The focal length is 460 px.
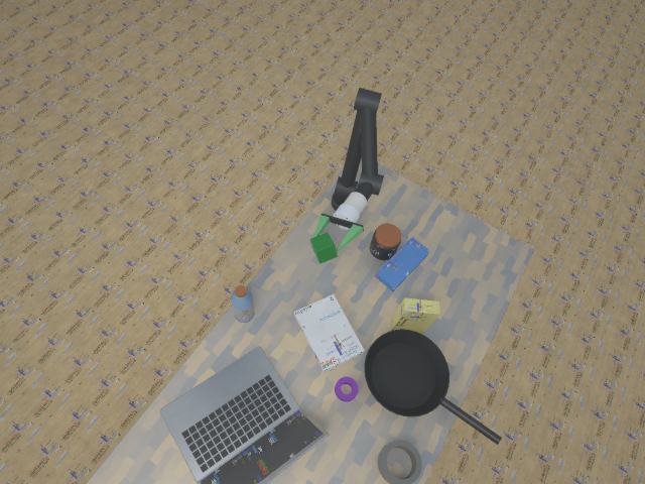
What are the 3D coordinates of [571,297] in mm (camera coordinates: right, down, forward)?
(1308, 293, 2428)

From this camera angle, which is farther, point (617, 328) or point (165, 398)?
point (617, 328)

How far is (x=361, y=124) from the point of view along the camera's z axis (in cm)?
128.6

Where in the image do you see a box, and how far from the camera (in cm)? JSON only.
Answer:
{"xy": [415, 315], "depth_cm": 125.3}

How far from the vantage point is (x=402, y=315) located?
4.133 feet

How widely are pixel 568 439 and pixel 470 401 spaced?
18.07 inches

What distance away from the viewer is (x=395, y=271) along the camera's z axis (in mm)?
1444

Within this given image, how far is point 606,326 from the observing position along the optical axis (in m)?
2.367

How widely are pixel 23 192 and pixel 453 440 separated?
2.461 meters

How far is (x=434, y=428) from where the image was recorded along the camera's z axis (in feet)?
4.124

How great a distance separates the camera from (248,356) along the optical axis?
129.3 cm

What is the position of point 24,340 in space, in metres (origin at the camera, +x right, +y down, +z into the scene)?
(-1.334, 0.440, 2.073)

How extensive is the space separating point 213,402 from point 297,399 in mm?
225

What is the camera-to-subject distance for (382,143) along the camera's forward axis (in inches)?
111.24

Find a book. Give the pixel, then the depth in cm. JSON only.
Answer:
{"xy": [329, 333], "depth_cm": 133.4}

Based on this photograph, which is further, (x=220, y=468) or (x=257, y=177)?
(x=257, y=177)

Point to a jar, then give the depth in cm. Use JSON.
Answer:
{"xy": [385, 241], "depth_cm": 141.3}

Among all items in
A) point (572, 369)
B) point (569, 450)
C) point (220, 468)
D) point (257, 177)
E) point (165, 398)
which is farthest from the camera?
point (257, 177)

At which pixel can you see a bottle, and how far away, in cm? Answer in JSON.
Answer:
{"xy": [242, 304], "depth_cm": 123.9}

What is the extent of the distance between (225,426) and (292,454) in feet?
0.778

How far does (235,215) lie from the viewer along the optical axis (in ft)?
8.157
